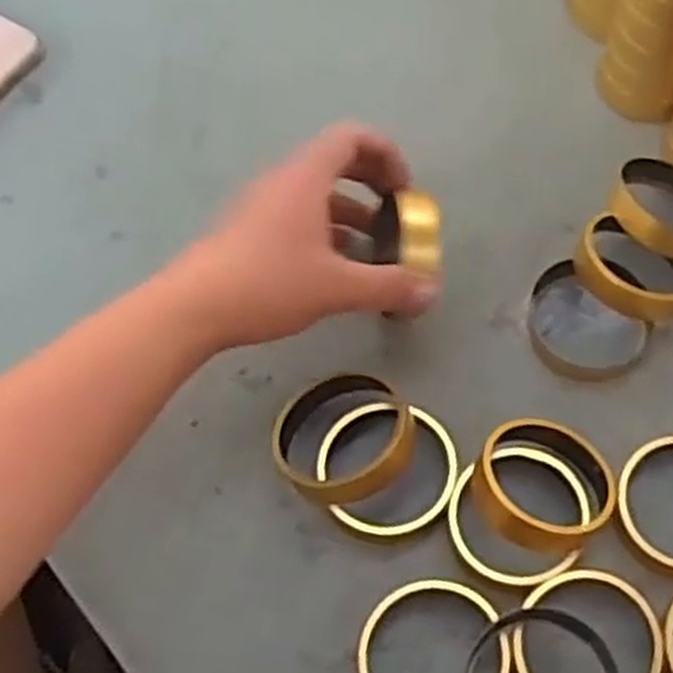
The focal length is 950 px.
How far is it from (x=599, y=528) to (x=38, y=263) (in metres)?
0.33

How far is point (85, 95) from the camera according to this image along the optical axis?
622 mm

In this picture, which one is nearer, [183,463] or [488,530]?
[488,530]

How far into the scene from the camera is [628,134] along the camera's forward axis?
60.2cm

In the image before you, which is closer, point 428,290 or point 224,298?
point 224,298

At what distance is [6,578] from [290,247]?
184mm

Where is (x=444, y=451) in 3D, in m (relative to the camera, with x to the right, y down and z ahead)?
(0.056, 0.059, 0.479)

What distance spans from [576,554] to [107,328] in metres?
0.24

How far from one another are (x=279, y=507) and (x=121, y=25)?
350 millimetres

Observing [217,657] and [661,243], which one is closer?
[217,657]

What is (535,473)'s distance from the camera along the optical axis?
18.58 inches

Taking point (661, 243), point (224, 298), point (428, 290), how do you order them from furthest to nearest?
point (661, 243) > point (428, 290) > point (224, 298)

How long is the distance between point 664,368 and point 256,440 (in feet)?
0.74

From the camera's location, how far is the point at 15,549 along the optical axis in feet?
1.33

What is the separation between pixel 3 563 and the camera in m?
0.40

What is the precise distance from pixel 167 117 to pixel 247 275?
0.22 metres

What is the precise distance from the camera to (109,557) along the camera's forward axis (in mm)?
478

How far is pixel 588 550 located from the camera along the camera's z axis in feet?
1.49

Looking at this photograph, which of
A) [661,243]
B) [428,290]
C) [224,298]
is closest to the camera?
[224,298]

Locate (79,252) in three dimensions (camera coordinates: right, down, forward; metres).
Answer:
(-0.140, -0.046, 0.551)

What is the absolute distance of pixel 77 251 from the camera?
1.810ft

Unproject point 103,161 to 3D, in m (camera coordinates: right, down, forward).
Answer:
(-0.137, -0.104, 0.595)

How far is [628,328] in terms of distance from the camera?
522 millimetres
